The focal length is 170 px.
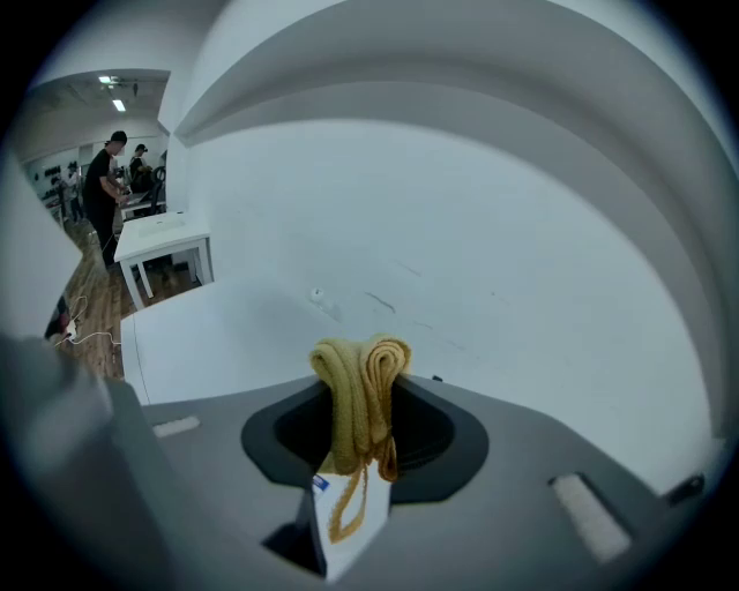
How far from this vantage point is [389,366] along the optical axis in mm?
90

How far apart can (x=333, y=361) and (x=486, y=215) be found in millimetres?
298

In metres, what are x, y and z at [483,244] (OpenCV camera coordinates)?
(0.188, -0.077, 0.249)

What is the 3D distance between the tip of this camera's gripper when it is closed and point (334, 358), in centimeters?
2.8

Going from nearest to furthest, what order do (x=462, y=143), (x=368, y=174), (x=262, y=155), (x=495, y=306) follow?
(x=462, y=143) < (x=495, y=306) < (x=368, y=174) < (x=262, y=155)

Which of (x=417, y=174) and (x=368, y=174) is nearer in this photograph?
(x=417, y=174)

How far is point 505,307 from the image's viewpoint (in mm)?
260

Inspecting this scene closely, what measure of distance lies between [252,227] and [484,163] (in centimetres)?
70.0

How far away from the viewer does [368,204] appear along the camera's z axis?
32.4cm

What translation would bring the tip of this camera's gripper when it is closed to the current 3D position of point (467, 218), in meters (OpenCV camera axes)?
(0.168, -0.171, 0.143)

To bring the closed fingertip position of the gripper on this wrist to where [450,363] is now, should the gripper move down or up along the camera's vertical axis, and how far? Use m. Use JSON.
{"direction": "down", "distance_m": 0.105}

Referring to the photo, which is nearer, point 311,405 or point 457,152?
point 311,405

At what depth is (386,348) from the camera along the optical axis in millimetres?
90

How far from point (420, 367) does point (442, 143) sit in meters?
0.457

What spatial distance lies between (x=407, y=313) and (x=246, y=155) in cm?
76.3

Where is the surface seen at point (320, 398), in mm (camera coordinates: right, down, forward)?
(-23, 53, 76)

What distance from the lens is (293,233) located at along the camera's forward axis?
450 millimetres

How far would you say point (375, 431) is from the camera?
83 millimetres

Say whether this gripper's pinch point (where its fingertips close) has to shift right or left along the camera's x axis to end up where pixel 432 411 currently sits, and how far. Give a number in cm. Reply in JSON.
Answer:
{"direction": "right", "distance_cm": 3.5}

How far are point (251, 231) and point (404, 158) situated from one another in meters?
0.586

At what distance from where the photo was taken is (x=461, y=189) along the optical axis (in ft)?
0.782

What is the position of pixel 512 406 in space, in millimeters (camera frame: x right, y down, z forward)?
(62, 50, 54)

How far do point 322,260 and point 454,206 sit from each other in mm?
316

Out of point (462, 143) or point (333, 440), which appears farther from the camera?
point (462, 143)

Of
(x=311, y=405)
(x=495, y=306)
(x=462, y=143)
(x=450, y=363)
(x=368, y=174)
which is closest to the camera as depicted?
(x=311, y=405)

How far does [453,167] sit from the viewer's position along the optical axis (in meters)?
0.231

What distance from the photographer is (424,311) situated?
339 mm
